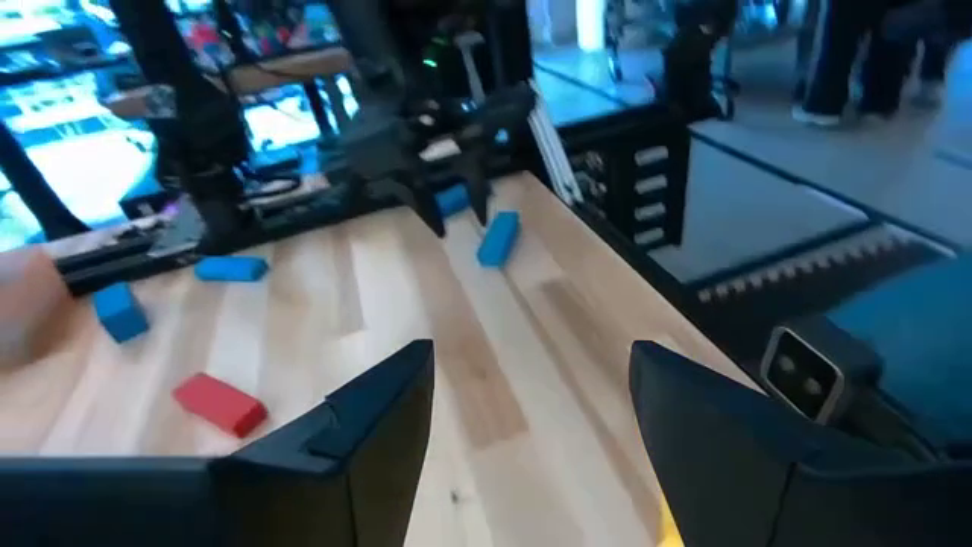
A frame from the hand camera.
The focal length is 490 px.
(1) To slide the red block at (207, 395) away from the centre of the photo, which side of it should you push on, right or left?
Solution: Right
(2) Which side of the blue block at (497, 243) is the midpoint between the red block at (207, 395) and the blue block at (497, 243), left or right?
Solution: Left
